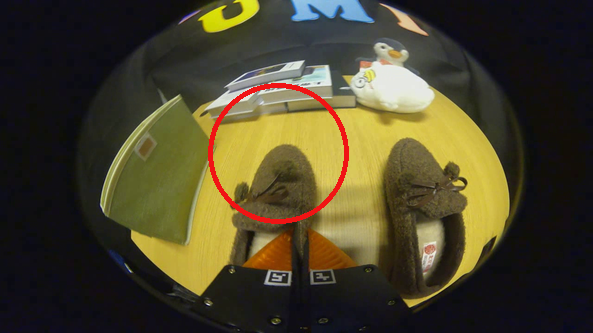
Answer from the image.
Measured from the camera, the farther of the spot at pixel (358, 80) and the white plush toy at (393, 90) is the spot at pixel (358, 80).
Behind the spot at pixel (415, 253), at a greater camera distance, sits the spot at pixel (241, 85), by 26.2 centimeters.
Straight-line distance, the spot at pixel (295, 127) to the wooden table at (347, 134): 10.6 centimeters.
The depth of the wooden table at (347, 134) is 25.5 centimeters.
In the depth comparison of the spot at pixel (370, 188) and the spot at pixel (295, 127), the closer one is the spot at pixel (370, 188).
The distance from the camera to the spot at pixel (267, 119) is 34.1 centimeters.
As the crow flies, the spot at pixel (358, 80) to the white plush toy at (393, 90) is 8.7 centimeters.
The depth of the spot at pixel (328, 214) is 18.2 centimeters.
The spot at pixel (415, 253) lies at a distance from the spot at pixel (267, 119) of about 38.8 centimeters.
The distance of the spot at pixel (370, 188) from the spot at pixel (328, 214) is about 6.9 centimeters.
